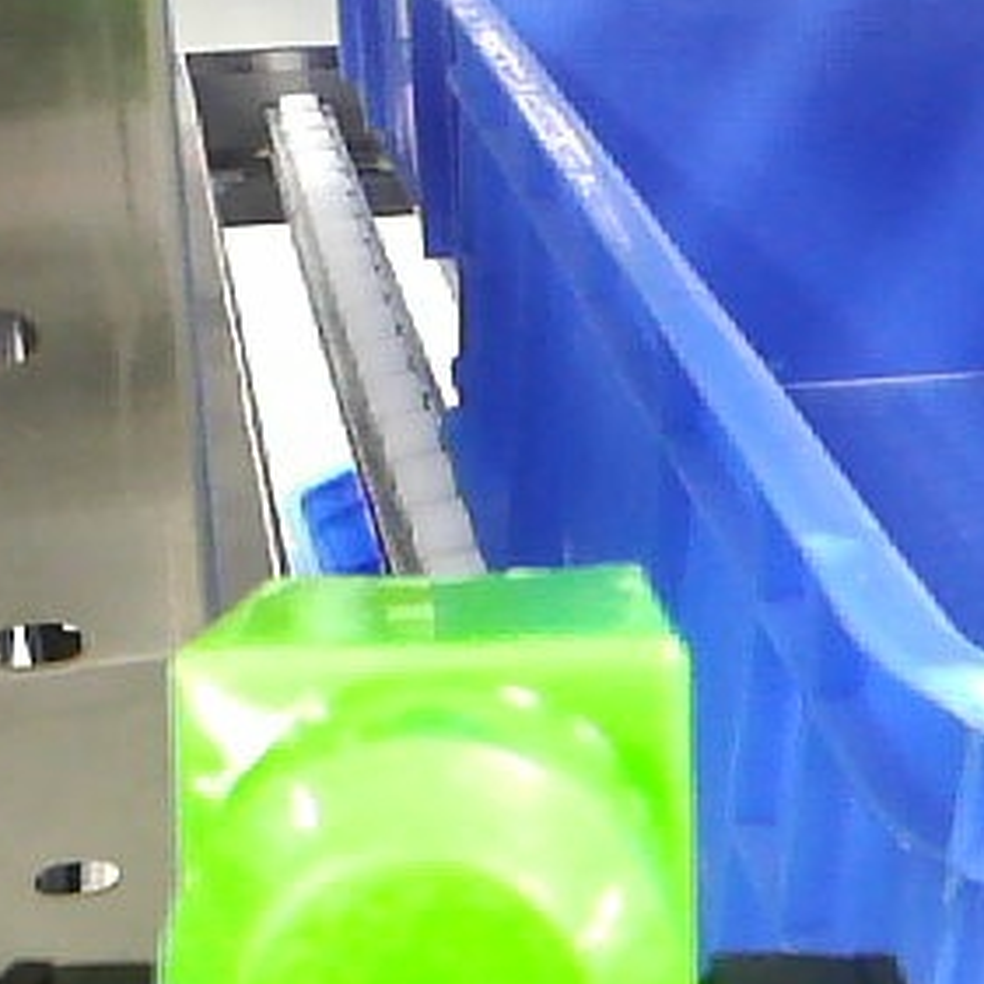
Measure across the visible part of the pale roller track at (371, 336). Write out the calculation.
True size ≈ 4.4 cm
Opposite edges: (322, 351), (416, 324)
Apparent size = √((416 - 322)² + (351 - 324)²) = 98 px
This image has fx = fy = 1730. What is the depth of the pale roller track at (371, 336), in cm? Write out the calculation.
Distance = focal length · true size / apparent size = 1730 · 4.4 / 98 = 77.7 cm
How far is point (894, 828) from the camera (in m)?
0.249
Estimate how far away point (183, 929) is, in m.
0.094
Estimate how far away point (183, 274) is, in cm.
21.0
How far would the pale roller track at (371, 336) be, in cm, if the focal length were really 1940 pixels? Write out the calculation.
Distance = focal length · true size / apparent size = 1940 · 4.4 / 98 = 87.1 cm
